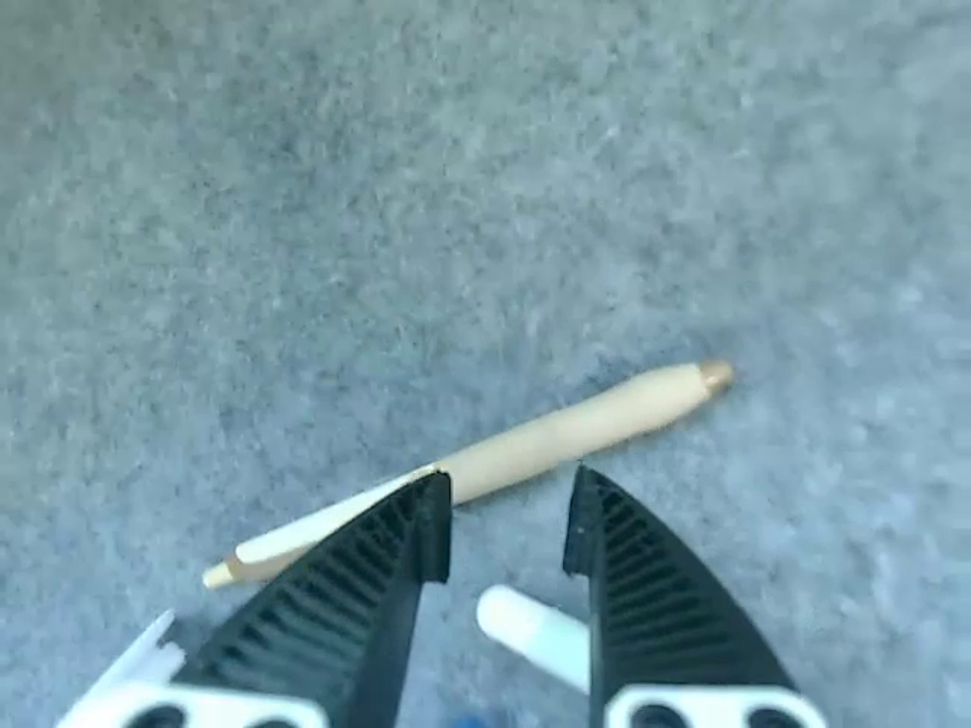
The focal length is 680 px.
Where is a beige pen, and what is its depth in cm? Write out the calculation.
Location: (501, 457)
Opposite edges: (458, 451), (476, 496)
Apparent size = √((476 - 458)² + (496 - 451)²) = 48 px
Actual size ≈ 1.1 cm
Distance from the camera = focal length × actual size / apparent size = 680 × 1.1 / 48 = 15.6 cm
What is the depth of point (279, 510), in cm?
18.2
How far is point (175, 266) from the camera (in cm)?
19.1
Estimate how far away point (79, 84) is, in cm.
20.2
